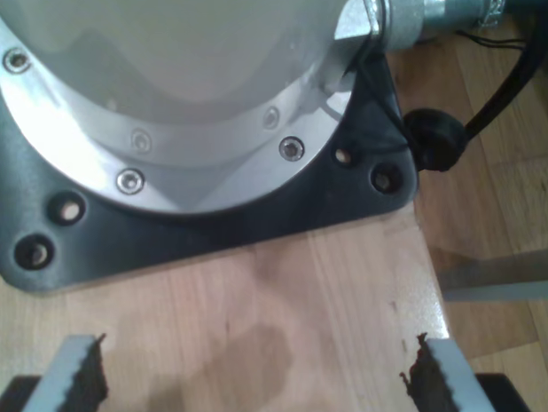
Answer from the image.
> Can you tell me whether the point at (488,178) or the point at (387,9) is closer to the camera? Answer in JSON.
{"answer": "point at (387,9)"}
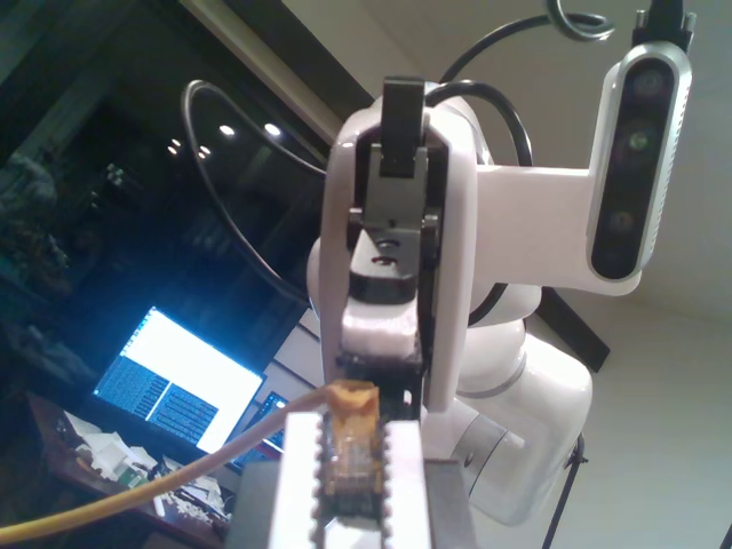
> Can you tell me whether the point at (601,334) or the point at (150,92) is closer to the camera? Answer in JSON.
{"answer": "point at (150,92)"}
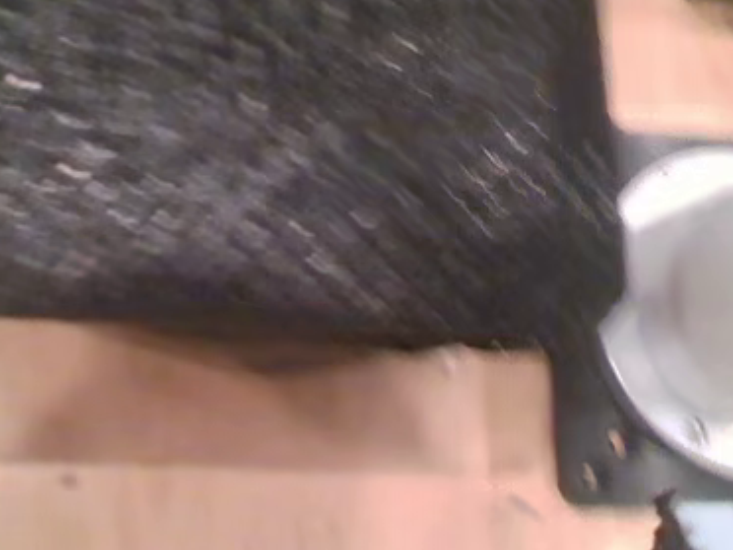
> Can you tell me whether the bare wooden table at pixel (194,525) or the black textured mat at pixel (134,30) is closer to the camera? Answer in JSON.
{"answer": "black textured mat"}
